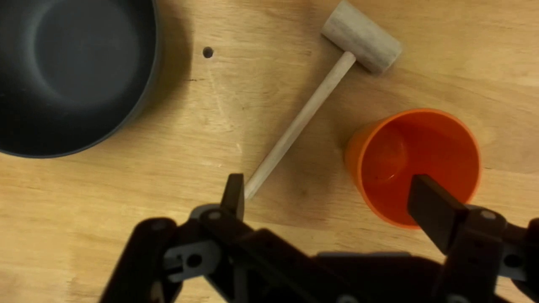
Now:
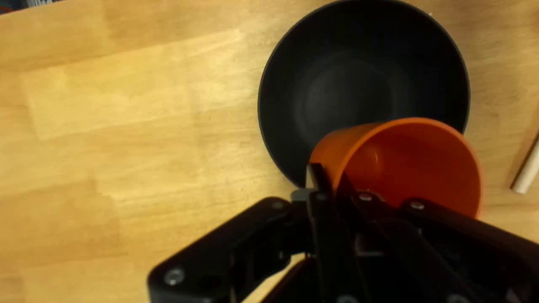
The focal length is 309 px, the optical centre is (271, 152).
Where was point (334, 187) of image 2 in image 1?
on the gripper
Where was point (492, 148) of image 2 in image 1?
[235, 141]
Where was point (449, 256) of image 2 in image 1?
on the gripper
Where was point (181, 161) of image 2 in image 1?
out of view
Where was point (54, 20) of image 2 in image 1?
out of view
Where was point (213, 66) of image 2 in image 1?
out of view
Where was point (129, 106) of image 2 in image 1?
out of view
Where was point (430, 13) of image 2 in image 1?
out of view
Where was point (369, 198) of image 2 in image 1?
on the gripper
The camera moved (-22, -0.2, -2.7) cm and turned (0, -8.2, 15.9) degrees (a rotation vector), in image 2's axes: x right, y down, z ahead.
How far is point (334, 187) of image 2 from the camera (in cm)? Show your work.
Same point in image 1: it moves with the camera, so can't triangulate
Estimated depth ≈ 14.3 cm
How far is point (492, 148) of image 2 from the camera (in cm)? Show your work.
Same point in image 1: (235, 141)
Lens distortion: small
Without the rotation = (235, 141) rotated by (0, 8.2, -15.9) degrees = (277, 145)
Parallax in x = 277 − 492 = -215 px
Pixels from centre = 277 − 271 = 6 px
Depth = (focal length × move right − pixels from centre × move ahead) / parallax = (309 × (-22) − 6 × (-2.7)) / (-215) = (-6798 − (-16.2)) / (-215) = -6781.8 / (-215) = 31.5 cm
